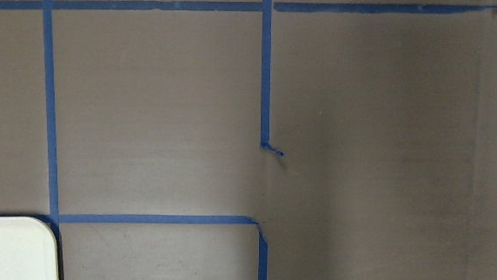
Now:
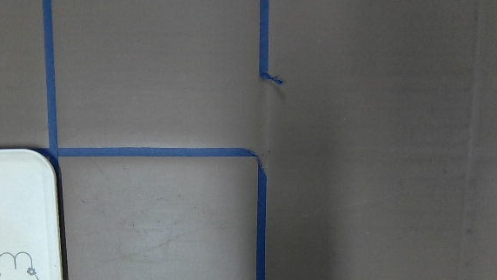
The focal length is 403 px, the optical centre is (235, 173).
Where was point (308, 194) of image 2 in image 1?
[308, 261]
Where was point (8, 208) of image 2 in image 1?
[8, 273]
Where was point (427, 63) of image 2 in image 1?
[428, 133]
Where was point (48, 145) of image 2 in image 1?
[49, 212]
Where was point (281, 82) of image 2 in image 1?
[281, 153]
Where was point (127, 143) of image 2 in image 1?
[128, 210]
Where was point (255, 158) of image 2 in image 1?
[256, 226]
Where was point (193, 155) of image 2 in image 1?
[194, 222]
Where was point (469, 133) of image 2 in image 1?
[471, 202]
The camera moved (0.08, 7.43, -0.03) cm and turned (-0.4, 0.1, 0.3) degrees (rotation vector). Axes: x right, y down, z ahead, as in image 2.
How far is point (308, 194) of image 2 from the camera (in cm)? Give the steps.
In image 1: (308, 261)
Lens distortion: small
Without the rotation = (308, 261) rotated by (0.4, -0.1, -0.3) degrees = (308, 258)
Shift in y = 258 − 194 = 64 px
Pixels from centre = 258 − 173 = 85 px
Depth = (focal length × move down − pixels from centre × move ahead) ÷ shift = (403 × 7.43 − 85 × (-0.03)) ÷ 64 = (2994.29 − (-2.55)) ÷ 64 = 2996.84 ÷ 64 = 46.8 cm
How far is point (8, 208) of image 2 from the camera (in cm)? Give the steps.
In image 1: (8, 273)
Lens distortion: small
Without the rotation = (8, 273) rotated by (0.4, -0.1, -0.3) degrees = (8, 271)
Shift in y = 271 − 208 = 63 px
Pixels from centre = 271 − 173 = 98 px
Depth = (focal length × move down − pixels from centre × move ahead) ÷ shift = (403 × 7.43 − 98 × (-0.03)) ÷ 63 = (2994.29 − (-2.94)) ÷ 63 = 2997.23 ÷ 63 = 47.6 cm
